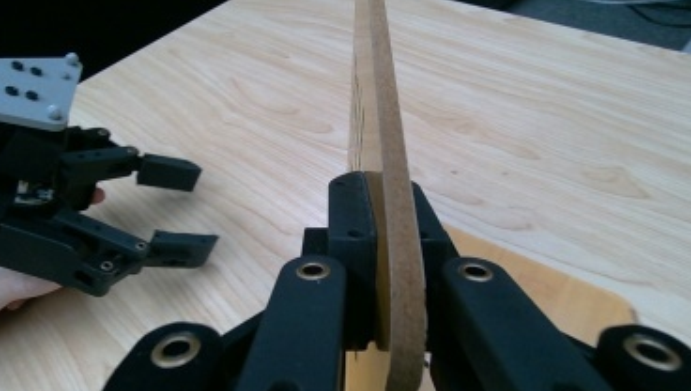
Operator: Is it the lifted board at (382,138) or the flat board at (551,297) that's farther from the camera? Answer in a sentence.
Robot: The flat board is deeper.
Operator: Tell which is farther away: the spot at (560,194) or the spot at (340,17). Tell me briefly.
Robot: The spot at (340,17), I'd say.
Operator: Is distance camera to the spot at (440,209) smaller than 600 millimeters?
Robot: yes
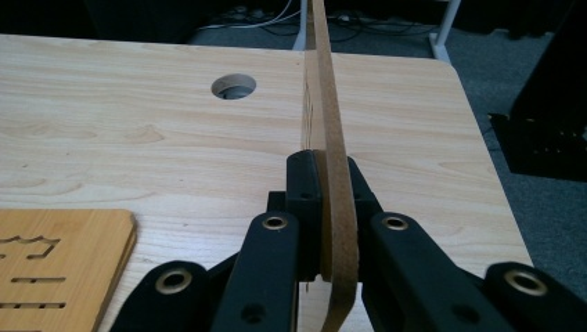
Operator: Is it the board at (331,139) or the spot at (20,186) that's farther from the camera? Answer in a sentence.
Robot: The spot at (20,186) is deeper.
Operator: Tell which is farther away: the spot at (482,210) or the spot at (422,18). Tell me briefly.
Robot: The spot at (422,18), I'd say.
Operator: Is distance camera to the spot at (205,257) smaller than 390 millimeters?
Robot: yes
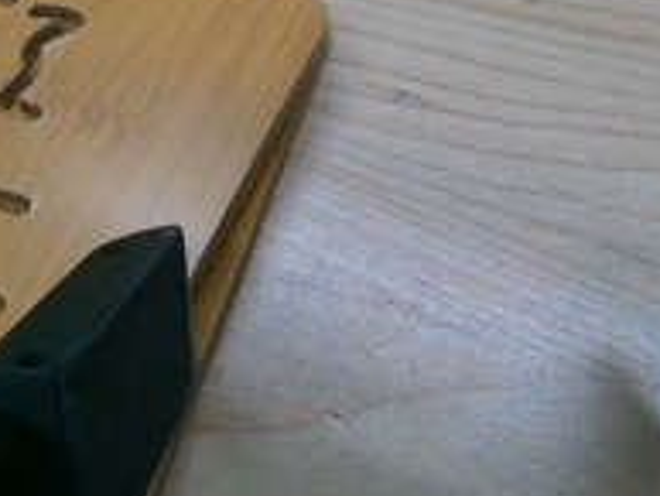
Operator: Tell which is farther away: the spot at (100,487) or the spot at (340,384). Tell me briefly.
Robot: The spot at (340,384), I'd say.
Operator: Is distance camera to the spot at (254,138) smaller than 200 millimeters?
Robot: yes
